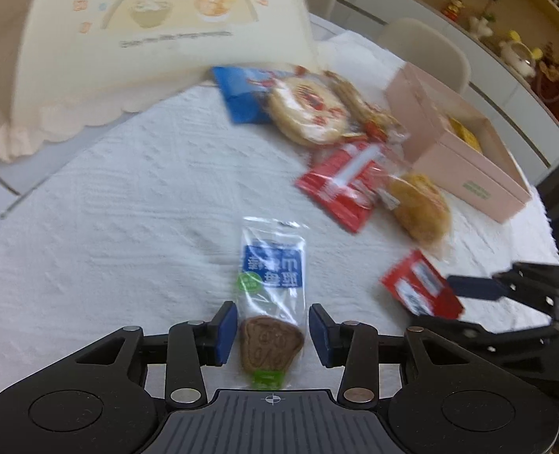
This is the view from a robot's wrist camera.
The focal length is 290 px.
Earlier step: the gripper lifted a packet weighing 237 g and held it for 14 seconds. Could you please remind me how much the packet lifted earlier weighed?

237 g

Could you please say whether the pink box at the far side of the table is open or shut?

Open at the top.

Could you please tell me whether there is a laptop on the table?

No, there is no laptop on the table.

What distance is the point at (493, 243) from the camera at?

0.305 m.

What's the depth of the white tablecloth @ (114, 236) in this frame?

0.164 m.

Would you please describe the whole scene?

A table covered with a white cloth holds several small packaged items, some in red, blue or clear wrapping, and a pink box stands near the far edge. Black gripper parts are visible along the bottom and right of the view. Pale chairs stand around the table.

